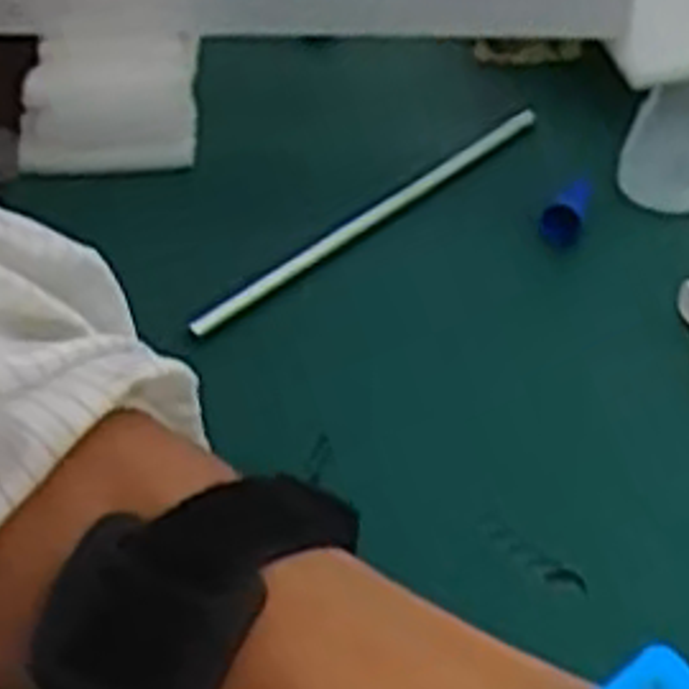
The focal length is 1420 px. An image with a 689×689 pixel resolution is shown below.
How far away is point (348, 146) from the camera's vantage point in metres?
0.687

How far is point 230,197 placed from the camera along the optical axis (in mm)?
673

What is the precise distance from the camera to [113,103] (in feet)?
2.206

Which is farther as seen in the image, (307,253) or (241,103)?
(241,103)

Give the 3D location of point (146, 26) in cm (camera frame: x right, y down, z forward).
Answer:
(-9.6, -15.5, 70.9)

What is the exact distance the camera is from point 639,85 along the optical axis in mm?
683

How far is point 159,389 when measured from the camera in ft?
0.983

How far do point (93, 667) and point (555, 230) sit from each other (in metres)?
0.395

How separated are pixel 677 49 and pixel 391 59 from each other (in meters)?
0.141

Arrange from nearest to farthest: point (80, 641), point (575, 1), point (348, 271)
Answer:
1. point (80, 641)
2. point (348, 271)
3. point (575, 1)

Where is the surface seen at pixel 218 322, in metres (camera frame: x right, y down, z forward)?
(-0.050, -0.008, 0.571)

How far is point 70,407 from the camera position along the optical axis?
26.5 cm

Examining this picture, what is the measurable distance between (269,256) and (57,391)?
1.131 feet

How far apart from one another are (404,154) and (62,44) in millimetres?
181

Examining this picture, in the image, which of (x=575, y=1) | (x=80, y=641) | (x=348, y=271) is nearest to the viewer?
(x=80, y=641)

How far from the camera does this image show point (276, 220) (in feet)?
2.110

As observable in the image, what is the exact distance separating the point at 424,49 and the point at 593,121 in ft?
0.307

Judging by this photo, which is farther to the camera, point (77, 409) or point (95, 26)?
point (95, 26)

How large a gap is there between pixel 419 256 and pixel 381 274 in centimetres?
2.0

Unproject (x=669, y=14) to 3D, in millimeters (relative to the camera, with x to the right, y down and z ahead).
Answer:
(160, -162, 699)

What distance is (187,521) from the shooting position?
0.855 feet

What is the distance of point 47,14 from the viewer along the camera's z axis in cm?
69.6

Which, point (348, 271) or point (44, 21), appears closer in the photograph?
point (348, 271)
